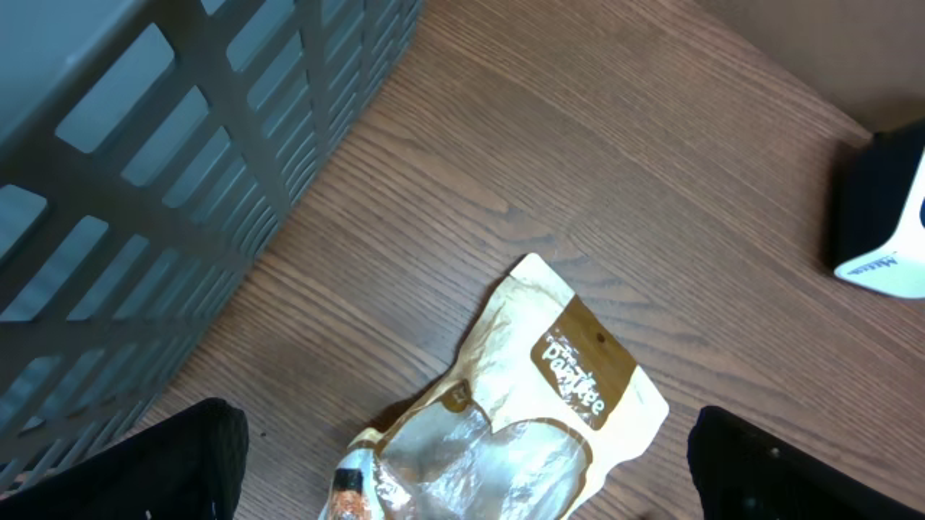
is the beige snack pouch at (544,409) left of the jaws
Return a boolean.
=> false
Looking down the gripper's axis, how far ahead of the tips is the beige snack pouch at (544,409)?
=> about 15.2 cm
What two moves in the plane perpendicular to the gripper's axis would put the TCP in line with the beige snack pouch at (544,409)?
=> right by 5.0 cm, down by 14.1 cm
